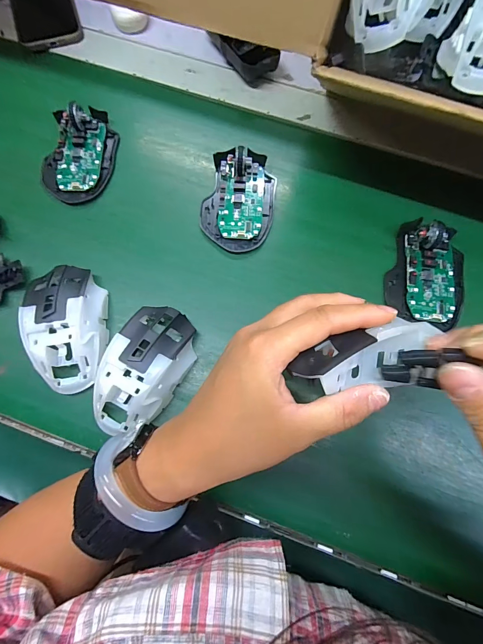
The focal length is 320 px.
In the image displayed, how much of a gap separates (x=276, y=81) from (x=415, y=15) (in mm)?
189

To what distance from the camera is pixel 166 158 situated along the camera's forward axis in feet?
1.166

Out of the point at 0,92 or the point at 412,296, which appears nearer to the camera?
the point at 412,296

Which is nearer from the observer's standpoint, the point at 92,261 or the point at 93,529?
the point at 93,529

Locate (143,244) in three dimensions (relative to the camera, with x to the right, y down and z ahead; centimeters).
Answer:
(-10.1, -8.0, 33.0)

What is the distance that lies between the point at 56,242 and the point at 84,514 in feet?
0.822

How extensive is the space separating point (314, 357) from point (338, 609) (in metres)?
0.146

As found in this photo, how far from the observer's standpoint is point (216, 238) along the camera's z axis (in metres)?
0.325

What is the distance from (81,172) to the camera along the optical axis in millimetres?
337

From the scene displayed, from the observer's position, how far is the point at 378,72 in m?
0.281

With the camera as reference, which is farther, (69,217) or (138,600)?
(69,217)

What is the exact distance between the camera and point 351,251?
0.323m

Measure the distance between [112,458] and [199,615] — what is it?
91mm

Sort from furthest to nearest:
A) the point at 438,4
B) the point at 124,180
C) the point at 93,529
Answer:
the point at 124,180 → the point at 438,4 → the point at 93,529

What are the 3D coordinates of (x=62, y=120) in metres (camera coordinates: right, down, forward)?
(-0.193, -0.217, 0.345)

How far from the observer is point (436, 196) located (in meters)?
0.449

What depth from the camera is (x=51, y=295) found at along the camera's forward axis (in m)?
0.275

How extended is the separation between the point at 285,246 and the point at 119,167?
0.202 m

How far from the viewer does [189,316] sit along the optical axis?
0.993ft

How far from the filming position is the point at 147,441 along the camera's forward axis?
0.195 metres

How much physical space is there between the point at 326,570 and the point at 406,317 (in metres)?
0.234

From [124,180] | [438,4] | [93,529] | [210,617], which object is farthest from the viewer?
[124,180]

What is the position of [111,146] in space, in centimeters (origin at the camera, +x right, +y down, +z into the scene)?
(-14.3, -19.3, 35.3)
